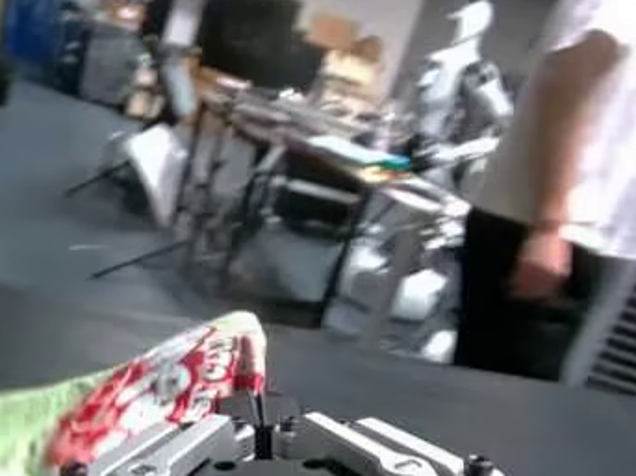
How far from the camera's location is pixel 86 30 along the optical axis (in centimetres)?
601.1

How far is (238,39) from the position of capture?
7.127 feet

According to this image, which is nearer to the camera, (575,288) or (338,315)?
(575,288)

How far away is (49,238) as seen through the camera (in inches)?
103.35

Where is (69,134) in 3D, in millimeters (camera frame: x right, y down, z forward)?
(-1897, -794, 4458)

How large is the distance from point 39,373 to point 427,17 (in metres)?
7.38

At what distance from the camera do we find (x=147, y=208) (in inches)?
135.75

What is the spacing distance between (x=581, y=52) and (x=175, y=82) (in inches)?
115.13

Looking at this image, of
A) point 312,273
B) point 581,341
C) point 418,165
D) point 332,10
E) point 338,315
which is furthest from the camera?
point 332,10

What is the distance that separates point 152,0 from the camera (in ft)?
9.39

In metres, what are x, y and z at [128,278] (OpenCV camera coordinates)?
(-0.803, 0.172, 2.494)

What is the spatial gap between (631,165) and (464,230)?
0.32m

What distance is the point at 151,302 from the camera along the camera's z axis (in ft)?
7.71

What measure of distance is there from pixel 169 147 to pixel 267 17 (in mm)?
1476

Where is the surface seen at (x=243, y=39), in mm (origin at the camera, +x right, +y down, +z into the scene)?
(-270, -702, 2169)

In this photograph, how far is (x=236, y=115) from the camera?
2.52 meters

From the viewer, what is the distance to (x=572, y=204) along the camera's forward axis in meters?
1.16

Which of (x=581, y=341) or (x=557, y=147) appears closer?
(x=557, y=147)

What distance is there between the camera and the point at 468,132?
2.97m

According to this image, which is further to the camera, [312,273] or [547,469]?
[312,273]

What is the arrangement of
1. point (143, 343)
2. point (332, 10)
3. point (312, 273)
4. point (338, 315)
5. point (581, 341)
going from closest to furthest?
point (143, 343) → point (581, 341) → point (338, 315) → point (312, 273) → point (332, 10)

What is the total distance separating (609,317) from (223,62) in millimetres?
1492

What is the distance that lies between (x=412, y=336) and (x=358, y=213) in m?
0.74
